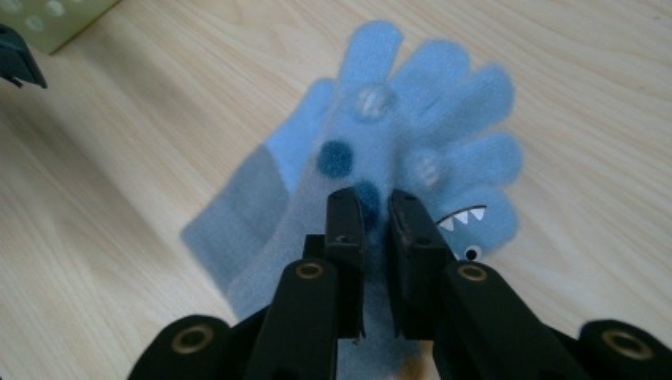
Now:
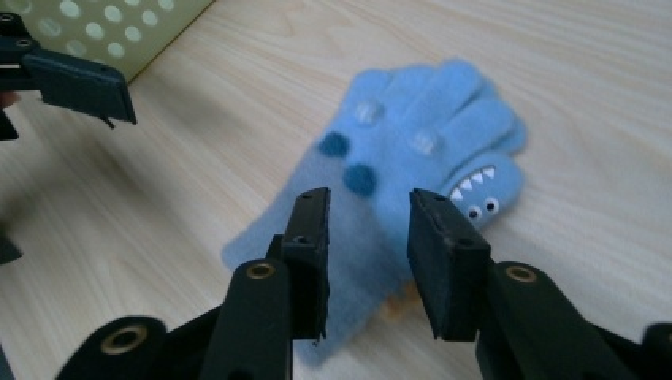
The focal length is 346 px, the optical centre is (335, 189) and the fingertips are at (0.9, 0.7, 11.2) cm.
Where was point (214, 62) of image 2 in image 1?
[162, 37]
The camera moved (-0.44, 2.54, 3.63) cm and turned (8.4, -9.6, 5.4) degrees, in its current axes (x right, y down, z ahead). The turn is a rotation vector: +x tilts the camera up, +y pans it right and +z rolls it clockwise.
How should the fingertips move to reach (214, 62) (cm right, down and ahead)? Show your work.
Match in image 1: (162, 37)
Lens distortion: small
With the camera's turn undone = (162, 37) rotated by (-8.4, 9.6, -5.4) degrees = (226, 114)
Disparity in y = 114 - 62 = 52 px
Pixels from centre = 114 - 189 = -75 px
Depth = (focal length * move down - pixels from centre * move ahead) / disparity = (346 * 2.54 - (-75) * 3.63) / 52 = (878.84 - (-272.25)) / 52 = 1151.09 / 52 = 22.1 cm
Right of the camera = (x - centre x) * depth / focal length = (214 - 335) * 22.1 / 346 = -7.7 cm
Down from the camera = (y - centre y) * depth / focal length = (62 - 189) * 22.1 / 346 = -8.1 cm
From the fingertips = (right, down, depth) - fingertips = (-7.7, -8.1, 22.1) - (0.9, 0.7, 11.2) = (-8.6, -8.8, 10.9) cm
Between the fingers? no
